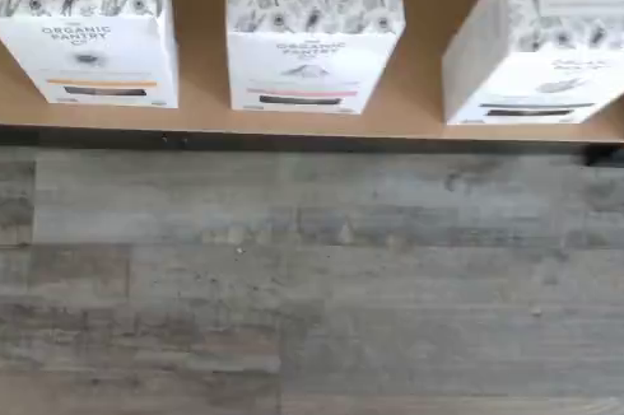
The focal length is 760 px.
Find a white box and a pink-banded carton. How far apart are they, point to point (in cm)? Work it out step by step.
White box: at (534, 46), depth ~ 52.2 cm
Pink-banded carton: at (313, 26), depth ~ 52.7 cm
Gap in the image plane ~ 14.9 cm
Depth gap = 52.7 - 52.2 = 0.5 cm
Total distance = sqrt(gap in the image plane**2 + depth gap**2) = sqrt(14.9**2 + 0.5**2) = 14.9 cm
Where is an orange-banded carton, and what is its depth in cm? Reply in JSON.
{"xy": [83, 21], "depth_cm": 53.3}
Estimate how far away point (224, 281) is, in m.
0.753
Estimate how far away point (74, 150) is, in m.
0.776
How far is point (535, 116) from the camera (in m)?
0.672
